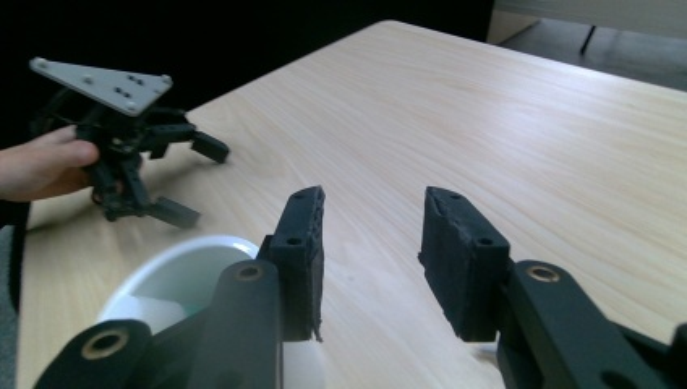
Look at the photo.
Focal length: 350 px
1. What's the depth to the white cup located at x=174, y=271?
Depth: 19cm.
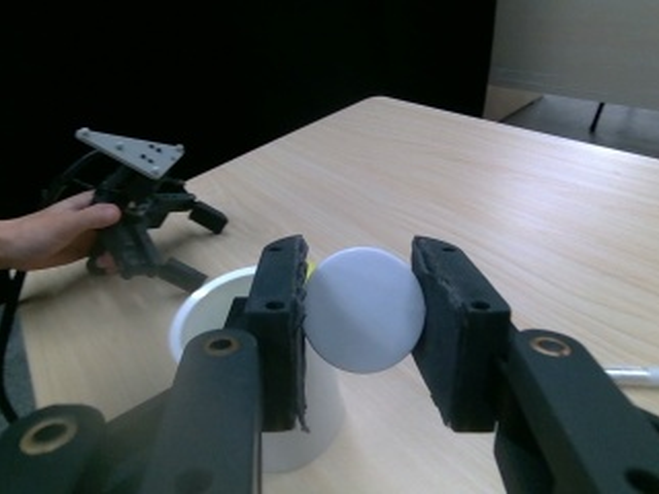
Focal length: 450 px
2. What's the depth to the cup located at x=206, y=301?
Depth: 27cm.
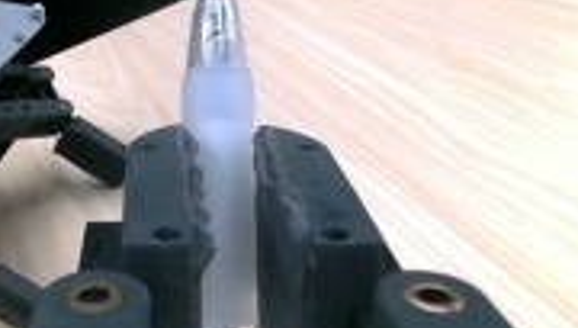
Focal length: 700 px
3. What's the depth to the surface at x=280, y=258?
Depth: 9cm.
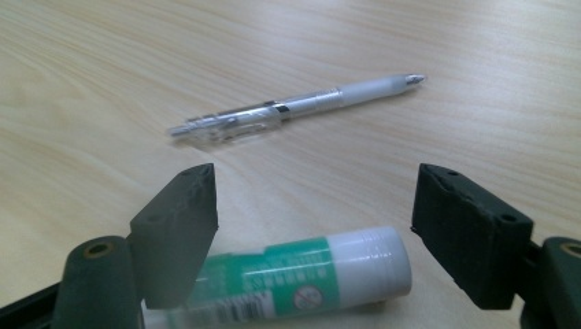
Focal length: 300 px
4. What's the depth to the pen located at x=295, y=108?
Depth: 16cm.
